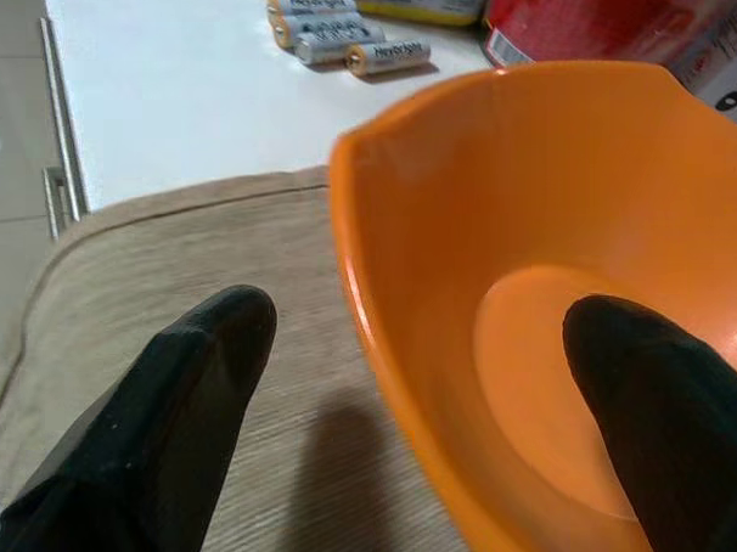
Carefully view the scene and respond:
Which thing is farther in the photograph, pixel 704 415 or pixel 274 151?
pixel 274 151

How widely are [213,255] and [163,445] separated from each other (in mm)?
106

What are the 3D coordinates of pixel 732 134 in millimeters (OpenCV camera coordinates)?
(130, -51, 173)

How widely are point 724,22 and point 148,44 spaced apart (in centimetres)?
29.4

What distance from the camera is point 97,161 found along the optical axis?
17.9 centimetres

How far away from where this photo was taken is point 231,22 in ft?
0.816

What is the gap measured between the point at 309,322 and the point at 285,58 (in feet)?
0.491

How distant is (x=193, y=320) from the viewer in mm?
83

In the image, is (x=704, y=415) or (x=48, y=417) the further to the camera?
(x=48, y=417)

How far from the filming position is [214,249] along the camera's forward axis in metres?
0.163

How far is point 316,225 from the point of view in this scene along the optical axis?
0.584ft

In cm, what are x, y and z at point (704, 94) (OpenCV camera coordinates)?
(19.3, -10.4, 27.8)

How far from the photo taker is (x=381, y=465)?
0.439ft

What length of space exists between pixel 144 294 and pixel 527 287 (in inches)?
5.06

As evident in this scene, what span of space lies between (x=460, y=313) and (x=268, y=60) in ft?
0.523

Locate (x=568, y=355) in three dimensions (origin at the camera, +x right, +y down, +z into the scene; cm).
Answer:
(4.2, 1.7, 10.3)

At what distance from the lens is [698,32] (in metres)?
0.250

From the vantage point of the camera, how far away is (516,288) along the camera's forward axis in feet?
0.586

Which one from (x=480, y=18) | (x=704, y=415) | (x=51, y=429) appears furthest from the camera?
(x=480, y=18)

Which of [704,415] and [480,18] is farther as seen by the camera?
[480,18]

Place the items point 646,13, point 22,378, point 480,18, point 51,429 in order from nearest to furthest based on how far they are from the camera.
point 51,429
point 22,378
point 646,13
point 480,18

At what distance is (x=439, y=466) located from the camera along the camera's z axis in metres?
0.083

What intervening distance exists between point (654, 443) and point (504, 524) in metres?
0.030
